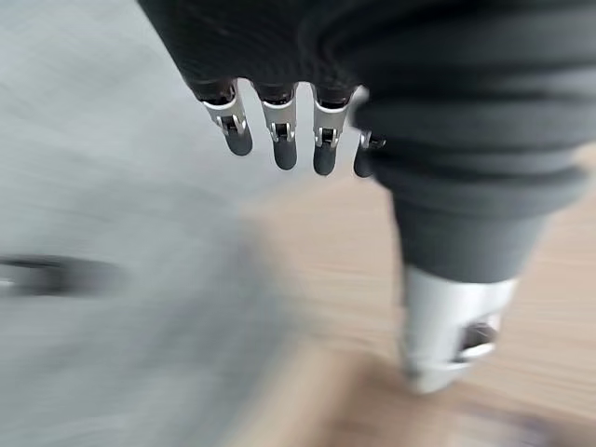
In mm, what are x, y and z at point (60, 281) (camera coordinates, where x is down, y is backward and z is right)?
(73, -498, -417)

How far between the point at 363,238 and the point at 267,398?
1.610 feet

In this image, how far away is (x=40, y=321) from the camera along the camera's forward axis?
18.72 inches

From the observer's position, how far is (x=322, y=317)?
68.6 centimetres

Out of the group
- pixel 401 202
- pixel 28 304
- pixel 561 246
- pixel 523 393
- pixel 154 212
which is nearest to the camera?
pixel 401 202

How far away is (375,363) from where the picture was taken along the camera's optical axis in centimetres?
64.7

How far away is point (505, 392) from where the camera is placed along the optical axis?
40.9 centimetres

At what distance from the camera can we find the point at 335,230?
45.0 cm

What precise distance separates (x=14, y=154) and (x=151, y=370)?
443 mm

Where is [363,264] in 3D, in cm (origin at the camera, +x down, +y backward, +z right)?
(3.9, -45.4, 9.3)

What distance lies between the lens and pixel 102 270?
0.532 metres

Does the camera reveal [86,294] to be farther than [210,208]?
No

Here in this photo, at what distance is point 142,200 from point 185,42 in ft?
1.933

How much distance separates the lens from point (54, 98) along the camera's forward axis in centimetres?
52.0

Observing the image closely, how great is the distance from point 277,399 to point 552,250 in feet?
2.120

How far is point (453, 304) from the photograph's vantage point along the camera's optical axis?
0.066 metres

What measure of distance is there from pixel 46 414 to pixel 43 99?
21.17 inches

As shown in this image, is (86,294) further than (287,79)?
Yes

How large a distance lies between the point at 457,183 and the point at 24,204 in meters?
0.655

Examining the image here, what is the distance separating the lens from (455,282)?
2.47 inches

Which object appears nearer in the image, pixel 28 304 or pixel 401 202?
pixel 401 202

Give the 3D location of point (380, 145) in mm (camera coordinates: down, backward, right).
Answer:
(-21, -66, 17)

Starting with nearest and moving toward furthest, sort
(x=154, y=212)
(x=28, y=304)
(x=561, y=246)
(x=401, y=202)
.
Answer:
(x=401, y=202), (x=561, y=246), (x=28, y=304), (x=154, y=212)
